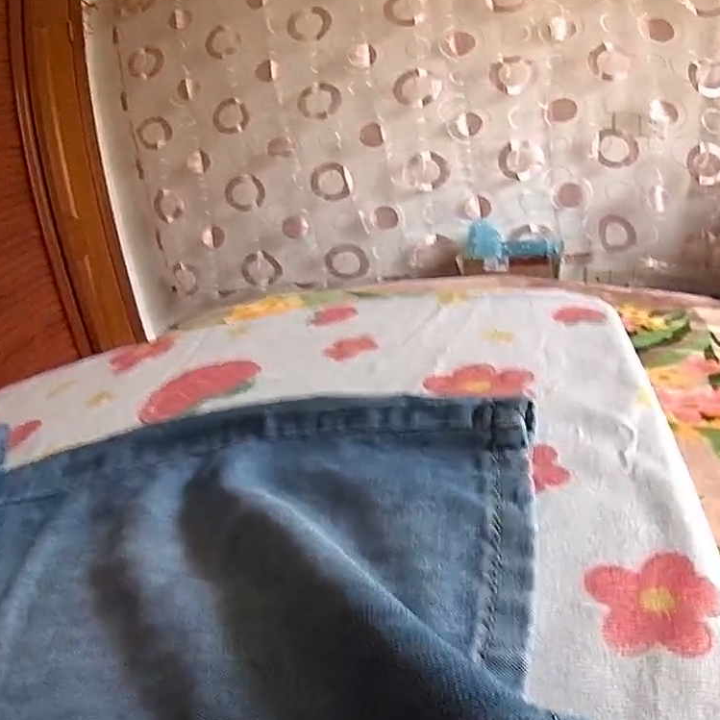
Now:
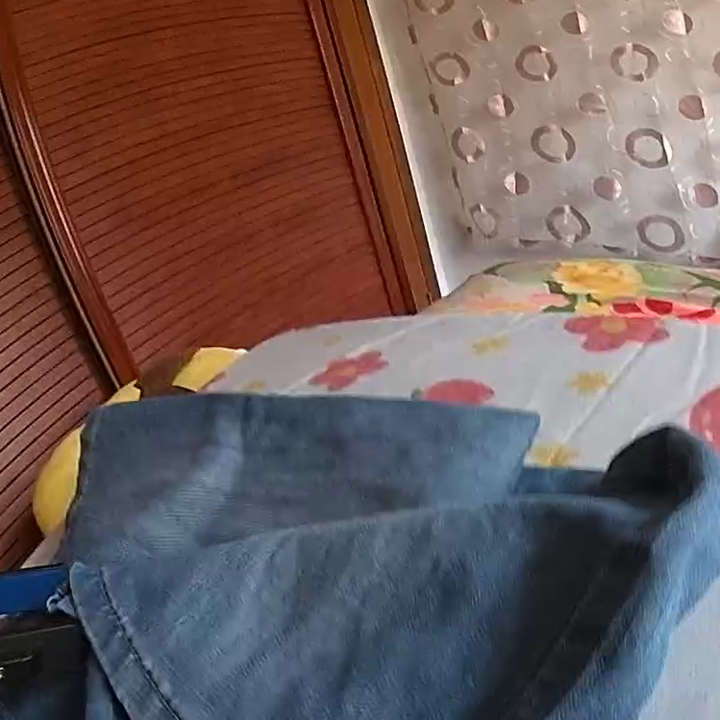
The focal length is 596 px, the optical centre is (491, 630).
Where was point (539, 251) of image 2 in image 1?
[237, 298]
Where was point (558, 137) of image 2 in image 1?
[249, 186]
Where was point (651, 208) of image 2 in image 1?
[336, 239]
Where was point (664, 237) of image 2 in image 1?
[350, 265]
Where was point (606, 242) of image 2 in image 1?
[297, 280]
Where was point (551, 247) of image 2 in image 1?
[247, 293]
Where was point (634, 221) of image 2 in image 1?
[322, 254]
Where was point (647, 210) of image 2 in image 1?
[333, 241]
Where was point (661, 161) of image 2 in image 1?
[344, 192]
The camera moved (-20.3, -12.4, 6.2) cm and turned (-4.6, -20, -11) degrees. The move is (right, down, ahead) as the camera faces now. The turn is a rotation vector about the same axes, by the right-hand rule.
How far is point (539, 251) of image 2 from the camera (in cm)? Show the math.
Match in image 1: (237, 298)
Lens distortion: too large to triangulate
Depth ≈ 186.8 cm
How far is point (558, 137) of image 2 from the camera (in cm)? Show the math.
Match in image 1: (249, 186)
Lens distortion: too large to triangulate
Depth ≈ 147.2 cm
